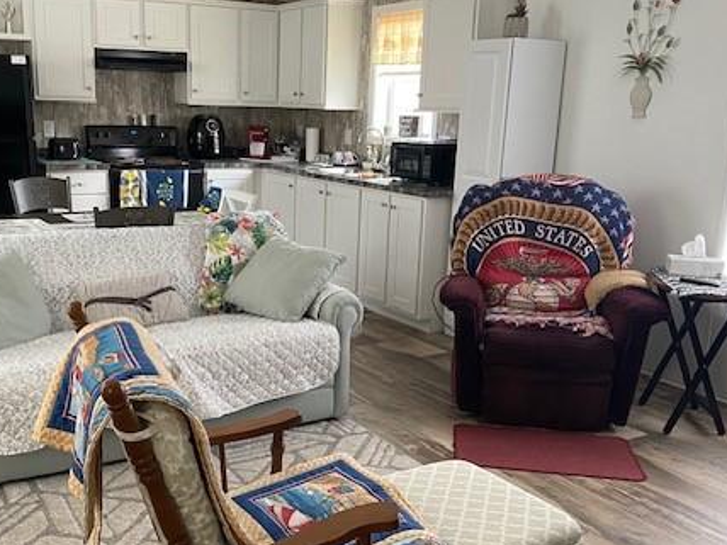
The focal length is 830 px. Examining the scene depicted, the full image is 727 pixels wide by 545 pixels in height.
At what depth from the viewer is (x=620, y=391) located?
3.88 metres

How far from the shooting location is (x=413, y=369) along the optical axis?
4675 millimetres

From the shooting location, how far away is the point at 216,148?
7.22 metres

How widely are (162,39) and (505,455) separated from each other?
192 inches

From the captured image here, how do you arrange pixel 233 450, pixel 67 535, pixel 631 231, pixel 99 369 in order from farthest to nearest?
pixel 631 231 > pixel 233 450 > pixel 67 535 > pixel 99 369

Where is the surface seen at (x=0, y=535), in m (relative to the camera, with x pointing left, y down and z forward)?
(1.22, 0.89, 2.67)

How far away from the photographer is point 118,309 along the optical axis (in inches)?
136

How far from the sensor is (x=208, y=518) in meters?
1.58

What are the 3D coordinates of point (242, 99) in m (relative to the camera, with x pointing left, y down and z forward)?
(1.08, -1.54, 7.36)

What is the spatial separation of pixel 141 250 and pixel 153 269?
11 cm

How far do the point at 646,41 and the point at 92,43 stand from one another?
4216 mm

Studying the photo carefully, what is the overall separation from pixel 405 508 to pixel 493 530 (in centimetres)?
23

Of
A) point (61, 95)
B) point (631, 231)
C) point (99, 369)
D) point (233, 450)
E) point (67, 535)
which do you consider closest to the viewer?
point (99, 369)

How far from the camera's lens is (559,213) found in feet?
14.0

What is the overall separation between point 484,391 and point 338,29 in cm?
380

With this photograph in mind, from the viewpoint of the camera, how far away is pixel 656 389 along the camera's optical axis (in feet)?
14.9

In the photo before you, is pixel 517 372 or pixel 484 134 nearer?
pixel 517 372

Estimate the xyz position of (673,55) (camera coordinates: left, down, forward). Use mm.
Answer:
(-1576, -1107, 4421)

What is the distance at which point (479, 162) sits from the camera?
198 inches

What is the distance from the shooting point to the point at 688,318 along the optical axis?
3946 mm

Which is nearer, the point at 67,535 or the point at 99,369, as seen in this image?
the point at 99,369

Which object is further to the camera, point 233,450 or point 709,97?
point 709,97

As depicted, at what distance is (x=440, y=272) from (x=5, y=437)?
3.09m
